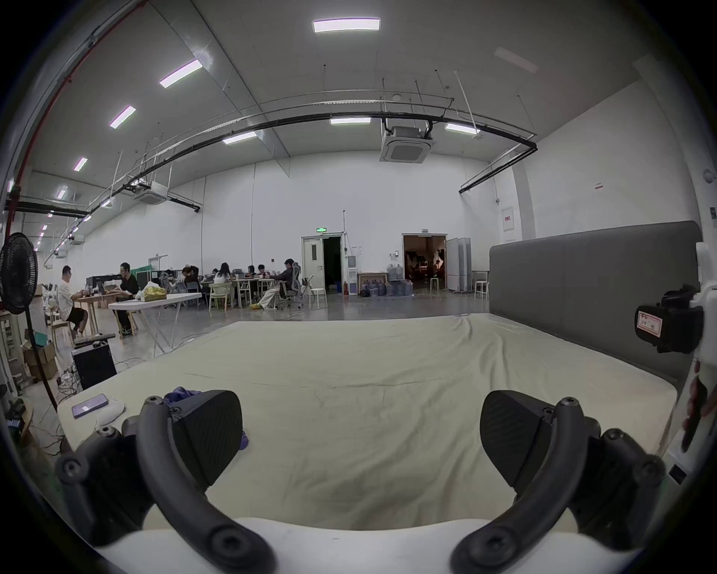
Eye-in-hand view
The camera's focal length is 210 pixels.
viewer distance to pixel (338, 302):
5.83 m
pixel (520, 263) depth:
1.05 m
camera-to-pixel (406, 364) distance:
0.74 m
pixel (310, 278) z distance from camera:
6.90 m
